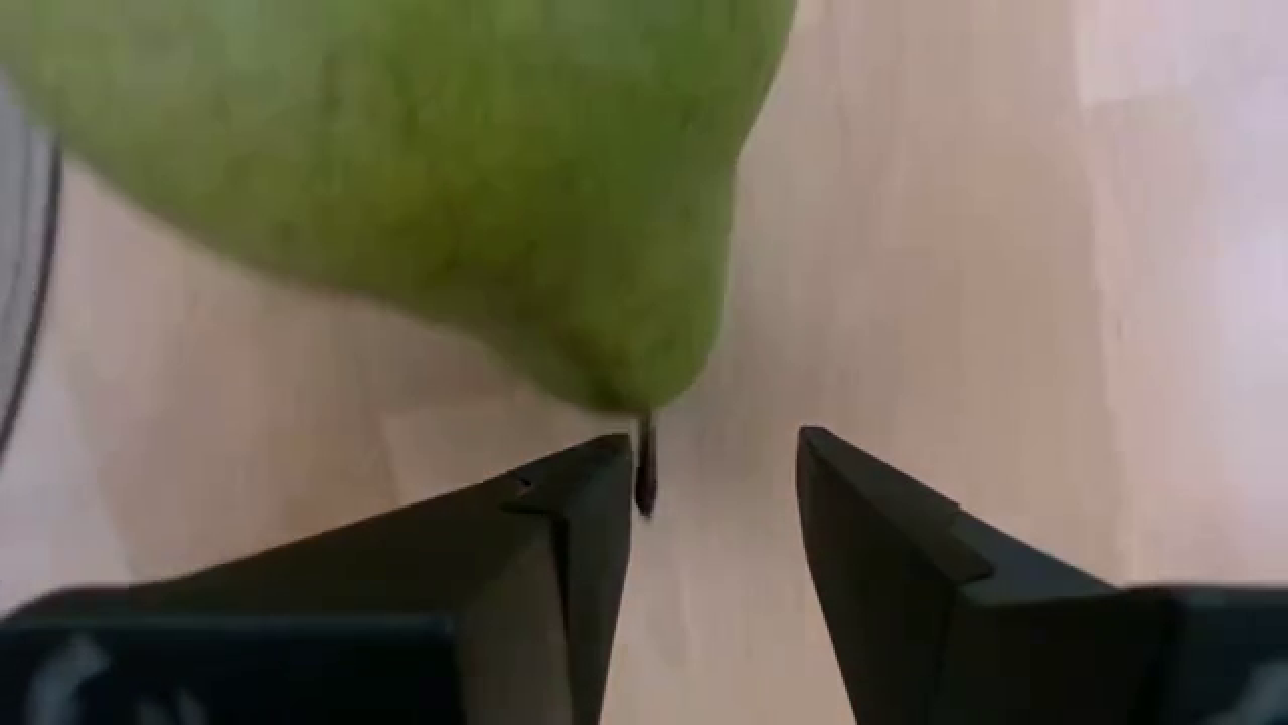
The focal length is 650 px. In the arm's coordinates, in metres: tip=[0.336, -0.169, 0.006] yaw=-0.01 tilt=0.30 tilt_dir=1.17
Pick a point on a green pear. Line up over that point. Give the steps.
Green pear: at (453, 158)
Spot straight below the gripper: (691, 449)
Offset right in the image ≈ -0.038 m
Offset up in the image ≈ 0.048 m
Image right, in the arm's axes = (cos(yaw), sin(yaw)) = (cos(-0.01), sin(-0.01)) = (1.000, -0.010)
Image up, in the arm's axes = (-sin(yaw), cos(yaw)) = (0.010, 1.000)
Move = offset right × image right + offset up × image up = -0.038 × (1.000, -0.010) + 0.048 × (0.010, 1.000) = (-0.038, 0.048) m
New position = tip + move = (0.336, -0.169) + (-0.038, 0.048) = (0.298, -0.121) m
Length of the move = √((-0.038)² + 0.048²) = 0.061 m
Lined up to begin with (within 0.02 m)? 0.061 ≥ 0.02, so no
